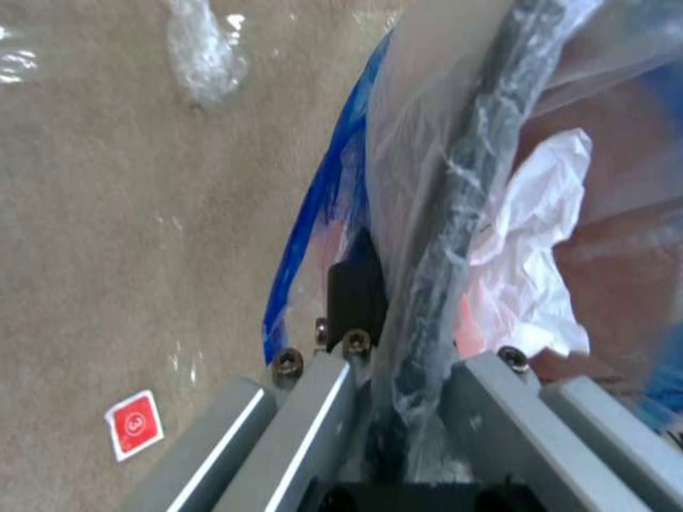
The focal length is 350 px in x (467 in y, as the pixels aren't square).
At what distance from the camera does the red card @ (134, 424) appear? Roughly is fine. Approximately 42 centimetres
At what distance from the camera does the point at (363, 375) appear? Roughly is fine. Approximately 10 centimetres
At what distance from the camera does the point at (582, 244) appear? Roughly is fine. Approximately 19 centimetres
At what distance from the camera does the point at (676, 264) appear? Roughly is fine. Approximately 17 centimetres
